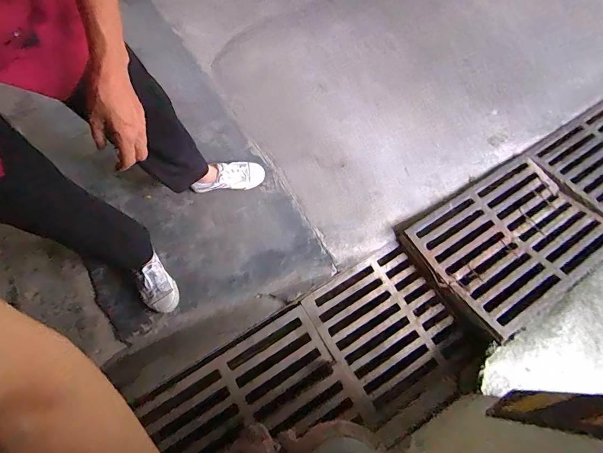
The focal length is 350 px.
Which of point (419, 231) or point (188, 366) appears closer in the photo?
point (188, 366)

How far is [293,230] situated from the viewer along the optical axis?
1.045 m

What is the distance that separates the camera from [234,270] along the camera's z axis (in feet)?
3.342

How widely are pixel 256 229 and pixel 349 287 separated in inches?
12.63

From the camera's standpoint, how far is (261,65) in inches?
53.90

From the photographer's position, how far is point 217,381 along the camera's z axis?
86.4 centimetres

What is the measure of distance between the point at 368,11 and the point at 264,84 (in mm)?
631

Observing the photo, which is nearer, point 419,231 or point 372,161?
point 419,231

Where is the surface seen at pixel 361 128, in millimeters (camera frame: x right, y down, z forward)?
(206, -336, 1221)

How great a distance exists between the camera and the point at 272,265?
3.328ft

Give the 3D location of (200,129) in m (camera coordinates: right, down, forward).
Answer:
(-0.349, -0.334, 1.210)

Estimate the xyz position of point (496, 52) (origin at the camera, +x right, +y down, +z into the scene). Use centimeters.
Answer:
(77.1, -68.8, 142.3)

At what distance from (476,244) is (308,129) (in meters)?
0.635

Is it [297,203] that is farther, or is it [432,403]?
[297,203]

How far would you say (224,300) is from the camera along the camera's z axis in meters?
0.985

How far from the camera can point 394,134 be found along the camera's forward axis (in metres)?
1.208

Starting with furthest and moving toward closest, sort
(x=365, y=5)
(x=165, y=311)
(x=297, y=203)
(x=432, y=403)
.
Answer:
(x=365, y=5) > (x=297, y=203) > (x=165, y=311) > (x=432, y=403)

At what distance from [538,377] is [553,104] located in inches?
40.58

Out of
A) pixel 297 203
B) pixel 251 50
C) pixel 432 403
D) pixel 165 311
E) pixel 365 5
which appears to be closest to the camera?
pixel 432 403

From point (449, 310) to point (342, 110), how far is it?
73.8 centimetres

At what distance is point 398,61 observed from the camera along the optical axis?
1.390 meters

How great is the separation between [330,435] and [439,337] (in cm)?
38.3

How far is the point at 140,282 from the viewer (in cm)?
95.9
